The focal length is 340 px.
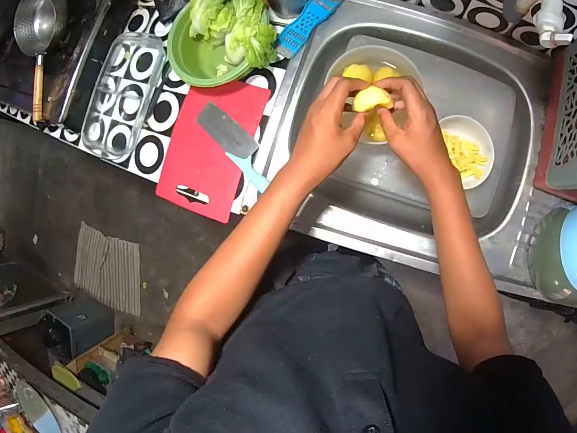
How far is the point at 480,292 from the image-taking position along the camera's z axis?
1.242ft

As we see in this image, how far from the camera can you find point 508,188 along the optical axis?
1.962 feet

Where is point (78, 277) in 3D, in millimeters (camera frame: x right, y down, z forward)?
(-1278, 395, 1744)

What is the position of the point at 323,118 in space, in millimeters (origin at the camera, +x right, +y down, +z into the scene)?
(40, -114, 382)

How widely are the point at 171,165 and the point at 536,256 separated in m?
0.773

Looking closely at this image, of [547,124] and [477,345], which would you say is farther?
[547,124]

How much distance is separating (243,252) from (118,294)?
161.1 centimetres

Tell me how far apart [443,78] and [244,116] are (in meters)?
0.395

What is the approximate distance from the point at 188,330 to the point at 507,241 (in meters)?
0.582

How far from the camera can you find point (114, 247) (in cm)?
167.3

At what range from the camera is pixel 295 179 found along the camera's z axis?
401 millimetres

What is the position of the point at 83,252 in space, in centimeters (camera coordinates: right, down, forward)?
(-121.4, 23.9, 172.8)

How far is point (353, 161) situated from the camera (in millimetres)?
593

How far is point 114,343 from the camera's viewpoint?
148.8 cm

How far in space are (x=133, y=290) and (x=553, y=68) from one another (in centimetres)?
194.6

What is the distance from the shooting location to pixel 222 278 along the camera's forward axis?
37.5 centimetres

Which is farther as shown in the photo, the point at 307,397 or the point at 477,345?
the point at 477,345

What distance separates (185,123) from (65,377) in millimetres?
1171

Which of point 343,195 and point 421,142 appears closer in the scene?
point 421,142

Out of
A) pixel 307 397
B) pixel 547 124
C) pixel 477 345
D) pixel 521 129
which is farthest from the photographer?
pixel 521 129

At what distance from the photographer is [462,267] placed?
15.39 inches

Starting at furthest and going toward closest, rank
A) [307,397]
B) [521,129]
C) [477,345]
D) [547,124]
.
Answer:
[521,129]
[547,124]
[477,345]
[307,397]

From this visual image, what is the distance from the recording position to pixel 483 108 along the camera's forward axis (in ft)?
1.766
